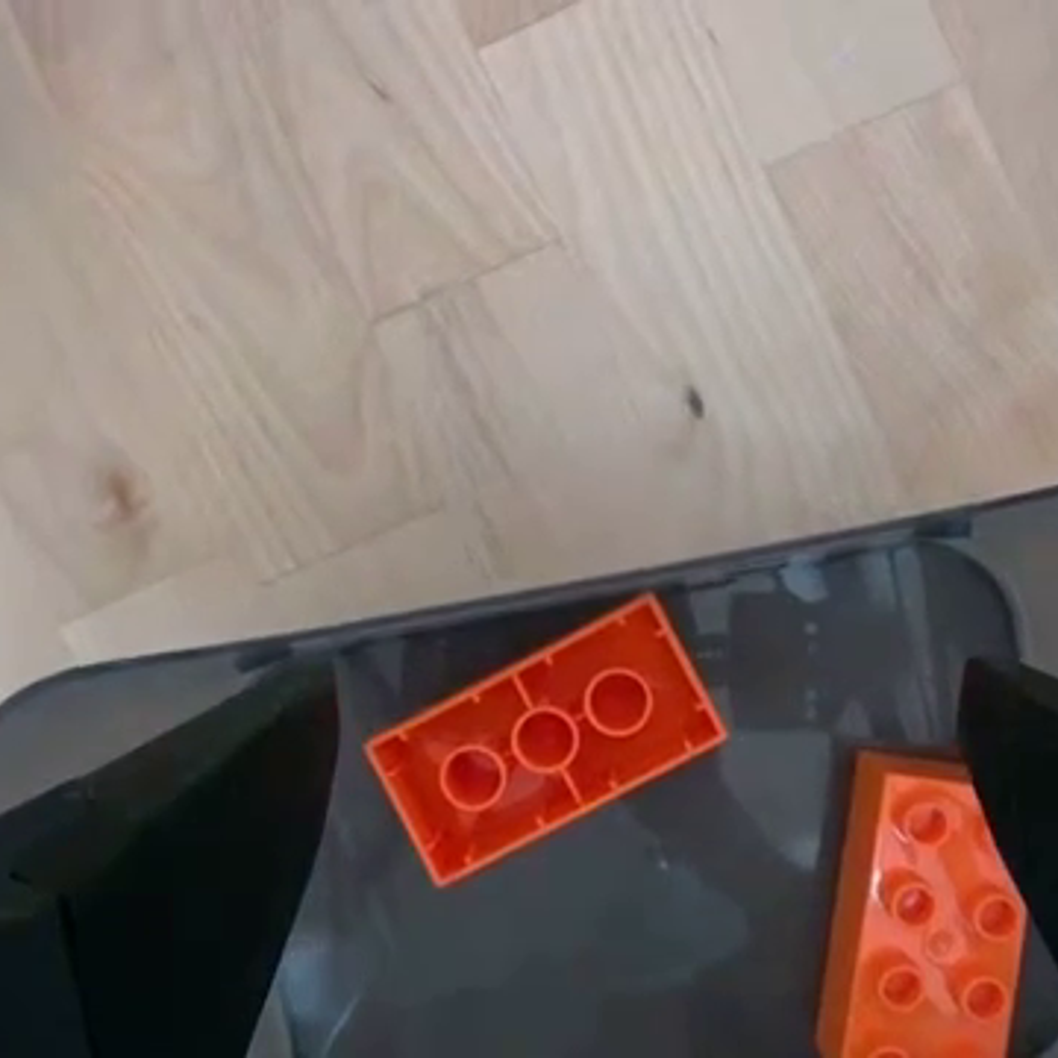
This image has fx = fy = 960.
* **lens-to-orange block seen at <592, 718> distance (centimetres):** 17.5
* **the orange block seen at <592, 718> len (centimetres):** 6.1
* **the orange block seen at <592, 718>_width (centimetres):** 3.1
